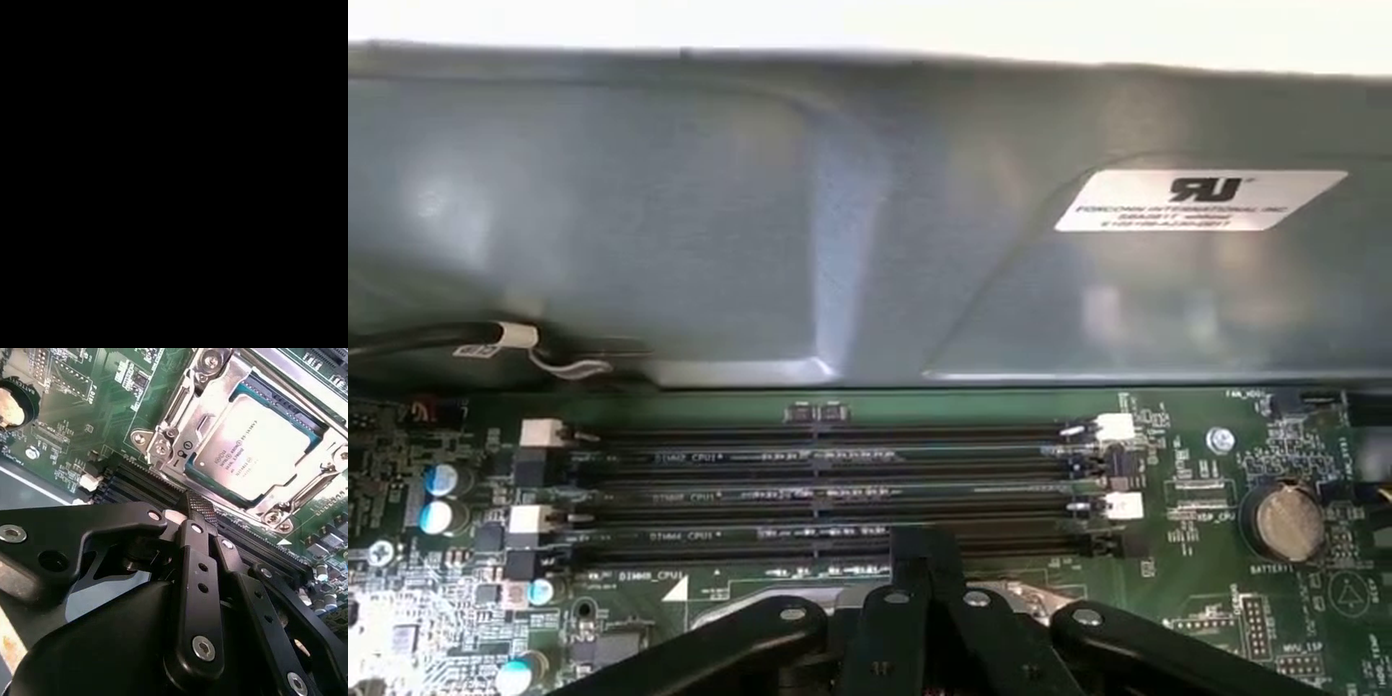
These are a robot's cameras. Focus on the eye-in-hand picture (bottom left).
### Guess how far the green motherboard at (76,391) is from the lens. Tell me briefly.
Around 5.4 inches.

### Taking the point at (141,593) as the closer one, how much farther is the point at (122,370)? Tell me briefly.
Close to 1.8 inches.

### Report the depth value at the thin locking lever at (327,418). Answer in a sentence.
I'd estimate 4.6 inches.

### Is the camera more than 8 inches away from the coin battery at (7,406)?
no

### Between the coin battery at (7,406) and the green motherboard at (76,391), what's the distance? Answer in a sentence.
My estimate is 1.5 inches.

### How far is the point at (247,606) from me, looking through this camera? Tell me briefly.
3.3 inches.

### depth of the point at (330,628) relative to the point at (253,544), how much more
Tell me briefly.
Roughly 1.6 inches farther from the camera.

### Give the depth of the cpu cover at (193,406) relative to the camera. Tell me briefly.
4.8 inches from the camera.

